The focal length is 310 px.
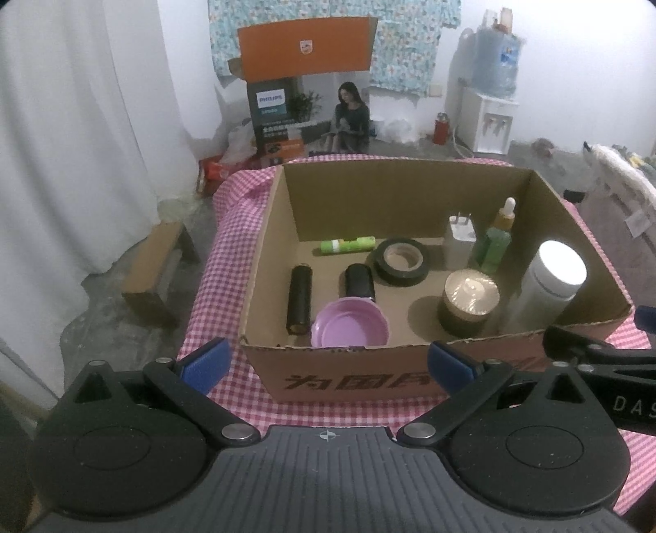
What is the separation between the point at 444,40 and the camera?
1.205 m

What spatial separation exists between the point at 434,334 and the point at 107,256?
117.7 centimetres

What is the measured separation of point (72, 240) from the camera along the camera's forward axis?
0.814m

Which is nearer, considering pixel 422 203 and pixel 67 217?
pixel 422 203

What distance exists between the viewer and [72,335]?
780 mm

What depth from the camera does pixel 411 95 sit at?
1455 millimetres

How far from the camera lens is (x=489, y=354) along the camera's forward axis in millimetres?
174

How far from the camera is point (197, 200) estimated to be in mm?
1234

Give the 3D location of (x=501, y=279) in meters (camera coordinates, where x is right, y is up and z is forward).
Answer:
(0.198, -0.012, 0.316)

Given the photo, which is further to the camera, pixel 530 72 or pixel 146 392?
pixel 530 72

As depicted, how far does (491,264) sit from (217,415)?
0.325 metres

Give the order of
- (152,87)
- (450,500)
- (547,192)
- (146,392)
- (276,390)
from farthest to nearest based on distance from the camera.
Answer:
(152,87) → (547,192) → (276,390) → (146,392) → (450,500)

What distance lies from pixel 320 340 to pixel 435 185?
0.196 meters

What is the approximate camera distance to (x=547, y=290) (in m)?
0.192

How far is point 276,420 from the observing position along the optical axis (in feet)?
0.735

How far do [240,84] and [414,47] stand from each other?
950mm

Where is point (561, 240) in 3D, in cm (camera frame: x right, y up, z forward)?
(24.0, 2.9, 25.1)
